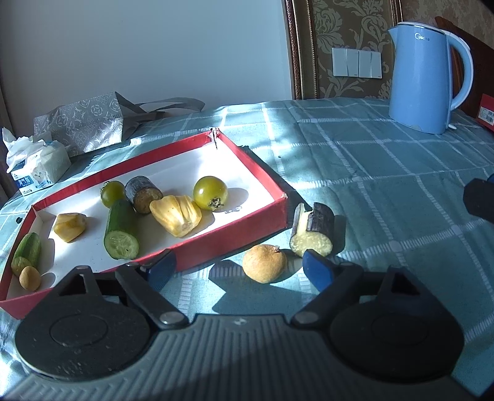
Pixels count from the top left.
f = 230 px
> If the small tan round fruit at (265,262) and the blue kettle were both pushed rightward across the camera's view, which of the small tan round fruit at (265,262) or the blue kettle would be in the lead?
the blue kettle
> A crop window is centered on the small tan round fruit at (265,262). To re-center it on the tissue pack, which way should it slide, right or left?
left
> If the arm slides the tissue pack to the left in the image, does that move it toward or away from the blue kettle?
away from
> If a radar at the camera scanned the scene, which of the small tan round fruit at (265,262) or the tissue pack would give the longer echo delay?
the tissue pack
